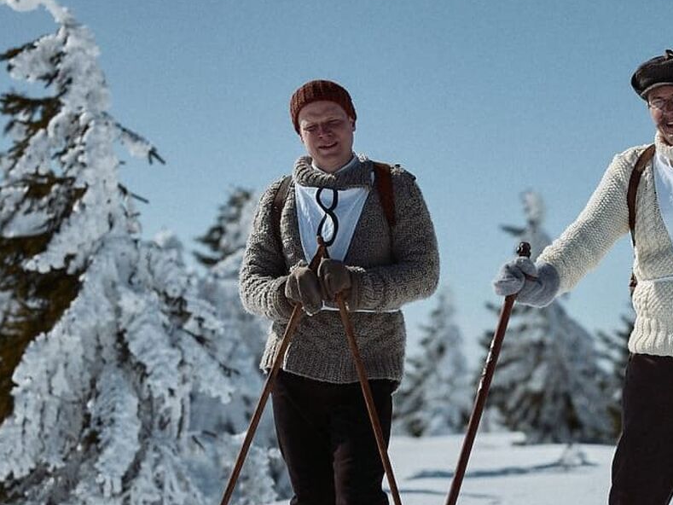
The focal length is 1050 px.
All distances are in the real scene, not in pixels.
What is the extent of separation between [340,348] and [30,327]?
7.32 meters

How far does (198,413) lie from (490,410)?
914 inches

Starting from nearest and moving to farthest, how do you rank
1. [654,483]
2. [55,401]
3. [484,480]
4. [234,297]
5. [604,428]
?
[654,483] → [55,401] → [484,480] → [234,297] → [604,428]

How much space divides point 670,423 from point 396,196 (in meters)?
1.47

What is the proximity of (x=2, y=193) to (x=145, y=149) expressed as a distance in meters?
1.62

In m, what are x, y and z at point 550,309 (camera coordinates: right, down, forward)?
(6.80, 1.79, 33.01)

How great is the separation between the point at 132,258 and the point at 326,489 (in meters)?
6.54

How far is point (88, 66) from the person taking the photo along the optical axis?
10.9 meters

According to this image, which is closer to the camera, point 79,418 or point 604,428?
point 79,418

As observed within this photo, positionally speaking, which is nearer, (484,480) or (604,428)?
(484,480)

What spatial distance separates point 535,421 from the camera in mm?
34216

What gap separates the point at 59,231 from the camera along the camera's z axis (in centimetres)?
1071

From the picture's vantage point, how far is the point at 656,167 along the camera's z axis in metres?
3.99

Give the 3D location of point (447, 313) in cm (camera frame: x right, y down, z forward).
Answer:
(441, 242, 4179)

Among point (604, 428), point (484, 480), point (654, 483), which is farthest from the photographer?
point (604, 428)

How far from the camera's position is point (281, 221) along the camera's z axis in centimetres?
463

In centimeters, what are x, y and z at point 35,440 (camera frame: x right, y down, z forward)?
(-274, 175, 1017)

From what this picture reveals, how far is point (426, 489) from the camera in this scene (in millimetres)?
18058

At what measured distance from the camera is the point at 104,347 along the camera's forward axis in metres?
10.6

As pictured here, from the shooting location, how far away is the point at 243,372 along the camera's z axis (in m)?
16.9

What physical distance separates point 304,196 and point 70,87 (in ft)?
22.8

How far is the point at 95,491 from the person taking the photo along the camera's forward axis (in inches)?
406

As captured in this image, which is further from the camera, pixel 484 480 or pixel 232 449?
pixel 484 480
